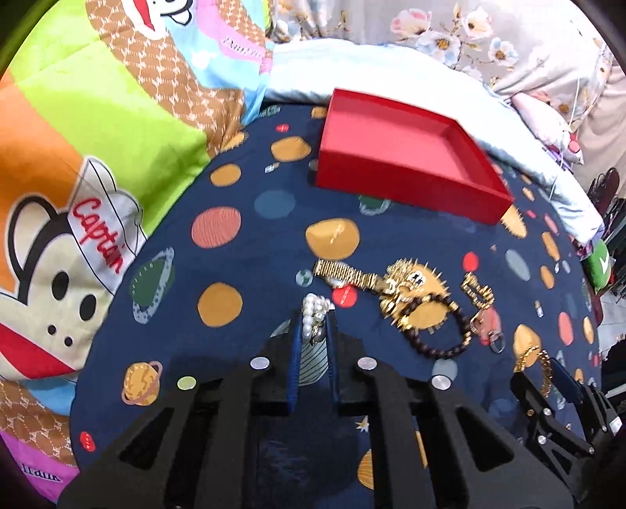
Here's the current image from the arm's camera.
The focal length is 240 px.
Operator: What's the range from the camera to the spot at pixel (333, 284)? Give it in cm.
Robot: Roughly 18.8 cm
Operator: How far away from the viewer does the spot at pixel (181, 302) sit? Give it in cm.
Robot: Roughly 16.7 cm
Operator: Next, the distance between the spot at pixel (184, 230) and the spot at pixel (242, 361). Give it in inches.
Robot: Roughly 5.3 in
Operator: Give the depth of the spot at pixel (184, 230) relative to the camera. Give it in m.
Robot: Roughly 0.208 m
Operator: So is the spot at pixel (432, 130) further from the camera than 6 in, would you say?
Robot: Yes
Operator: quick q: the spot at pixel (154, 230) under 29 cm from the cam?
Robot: Yes
